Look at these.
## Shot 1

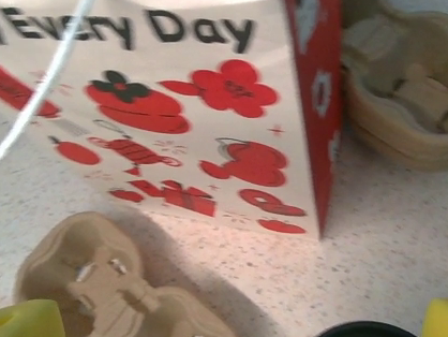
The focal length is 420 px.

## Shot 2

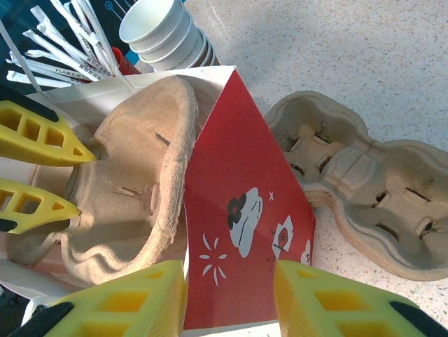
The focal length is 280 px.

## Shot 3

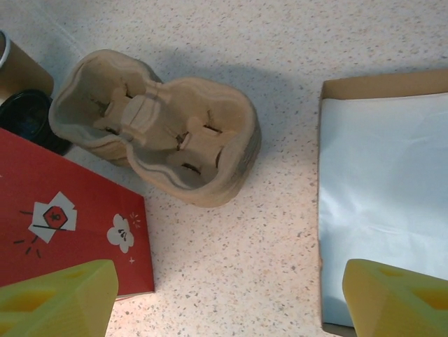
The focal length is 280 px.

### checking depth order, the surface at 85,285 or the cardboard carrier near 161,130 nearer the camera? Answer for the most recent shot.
the surface at 85,285

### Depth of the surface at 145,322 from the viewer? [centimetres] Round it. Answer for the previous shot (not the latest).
approximately 6 cm

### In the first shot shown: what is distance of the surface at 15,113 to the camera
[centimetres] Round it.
approximately 27 cm

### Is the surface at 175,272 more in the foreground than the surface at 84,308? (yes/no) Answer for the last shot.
no

